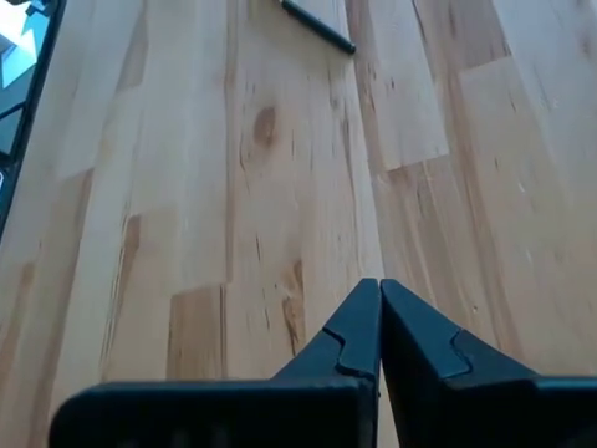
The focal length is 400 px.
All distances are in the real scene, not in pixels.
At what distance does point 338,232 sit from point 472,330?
0.272ft

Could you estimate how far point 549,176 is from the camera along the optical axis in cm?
17.5

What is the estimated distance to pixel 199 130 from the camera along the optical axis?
11.74 inches

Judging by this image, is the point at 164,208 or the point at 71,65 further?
the point at 71,65

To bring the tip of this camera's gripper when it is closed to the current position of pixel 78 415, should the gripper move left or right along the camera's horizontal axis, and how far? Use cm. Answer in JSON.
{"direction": "left", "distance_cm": 4.3}

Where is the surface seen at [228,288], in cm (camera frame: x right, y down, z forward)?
(-3.9, 3.6, 23.6)

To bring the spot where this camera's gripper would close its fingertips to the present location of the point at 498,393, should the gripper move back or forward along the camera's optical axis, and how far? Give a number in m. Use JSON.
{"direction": "back", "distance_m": 0.066}

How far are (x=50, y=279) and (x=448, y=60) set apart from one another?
1.002ft

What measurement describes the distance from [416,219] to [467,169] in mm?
36

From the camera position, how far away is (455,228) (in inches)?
7.37

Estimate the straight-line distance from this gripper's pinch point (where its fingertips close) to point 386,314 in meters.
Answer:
0.023

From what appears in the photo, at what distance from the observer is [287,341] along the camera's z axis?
20.7cm

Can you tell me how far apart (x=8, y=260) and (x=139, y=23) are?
9.16 inches

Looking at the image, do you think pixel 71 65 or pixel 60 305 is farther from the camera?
pixel 71 65

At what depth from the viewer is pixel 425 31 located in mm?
239

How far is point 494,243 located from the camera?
0.578 feet

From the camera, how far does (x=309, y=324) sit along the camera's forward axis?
205 mm

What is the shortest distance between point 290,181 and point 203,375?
11.7 centimetres

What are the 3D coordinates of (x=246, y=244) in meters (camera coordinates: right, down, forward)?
(-0.029, 0.012, 0.241)

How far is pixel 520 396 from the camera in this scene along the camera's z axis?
3.6cm

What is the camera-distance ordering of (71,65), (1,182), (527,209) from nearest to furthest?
(527,209) → (1,182) → (71,65)

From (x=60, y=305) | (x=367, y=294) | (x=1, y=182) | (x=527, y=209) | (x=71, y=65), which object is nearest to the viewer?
(x=367, y=294)

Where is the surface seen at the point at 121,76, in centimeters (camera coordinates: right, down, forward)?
(-15.2, -12.7, 37.2)

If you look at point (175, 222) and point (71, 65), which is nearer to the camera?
point (175, 222)

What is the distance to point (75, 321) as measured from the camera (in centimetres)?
28.3

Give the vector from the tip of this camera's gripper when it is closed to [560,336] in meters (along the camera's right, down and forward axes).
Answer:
(0.081, 0.026, 0.044)

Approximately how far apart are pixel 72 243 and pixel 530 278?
0.302 metres
